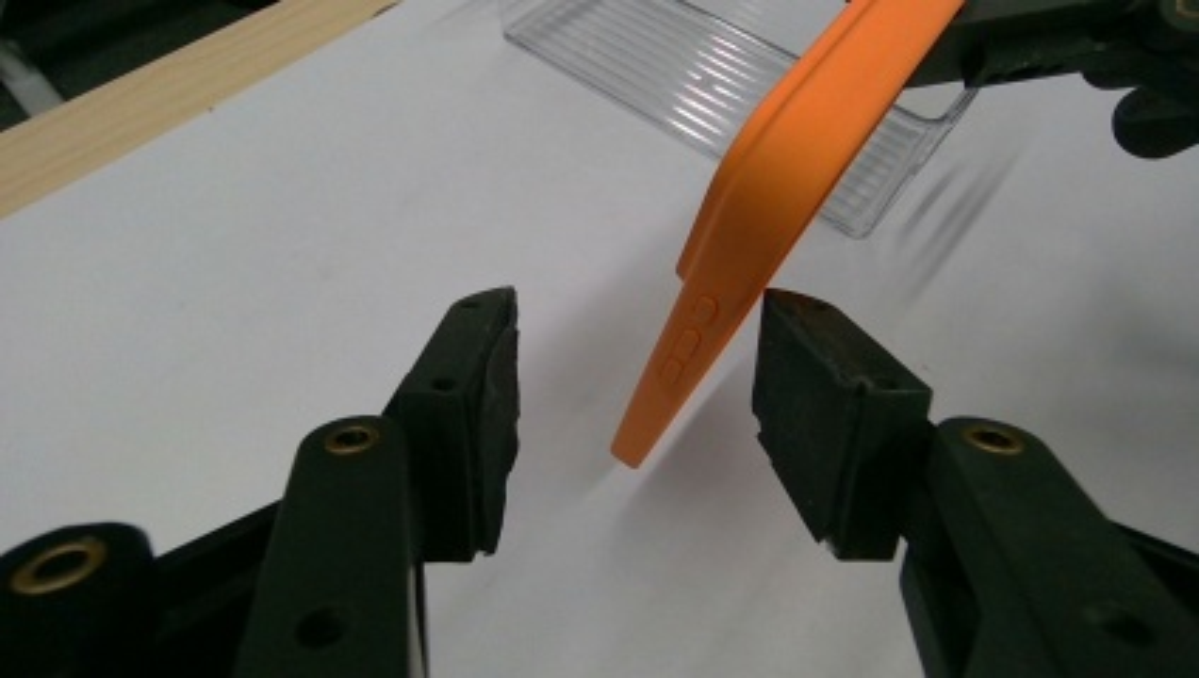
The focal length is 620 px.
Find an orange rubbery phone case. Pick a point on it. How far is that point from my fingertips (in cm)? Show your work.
Where the fingertips would meet: pixel (654, 350), depth: about 11.2 cm
Orange rubbery phone case: pixel (813, 120), depth: about 8.5 cm
Forward = object depth - fingertip depth = 8.5 - 11.2 = -2.7 cm
Right of the fingertips: about 2.0 cm
Down from the fingertips: about -3.2 cm
Straight-line distance = sqrt(forward^2 + right^2 + down^2) = sqrt((-2.7)^2 + 2.0^2 + (-3.2)^2) = 4.6 cm
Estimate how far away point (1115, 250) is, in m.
0.310
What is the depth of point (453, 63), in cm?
36.9
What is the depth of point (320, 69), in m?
0.363
